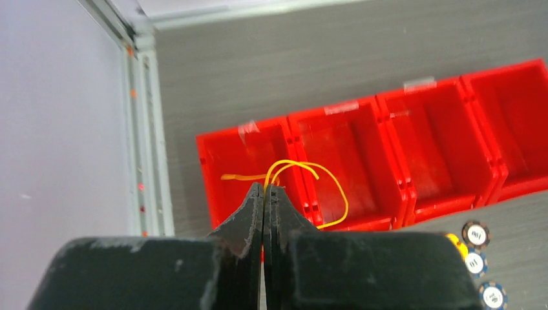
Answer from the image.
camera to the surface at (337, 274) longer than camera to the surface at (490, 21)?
no
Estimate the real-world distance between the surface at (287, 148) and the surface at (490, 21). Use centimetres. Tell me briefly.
Roughly 44.1 cm.
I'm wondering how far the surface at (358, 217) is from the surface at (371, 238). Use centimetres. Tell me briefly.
Approximately 40.0 cm.
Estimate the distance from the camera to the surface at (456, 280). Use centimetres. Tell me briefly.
About 3.1 cm from the camera.
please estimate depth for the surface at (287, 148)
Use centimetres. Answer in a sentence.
The camera is 35.8 cm from the surface at (287, 148).
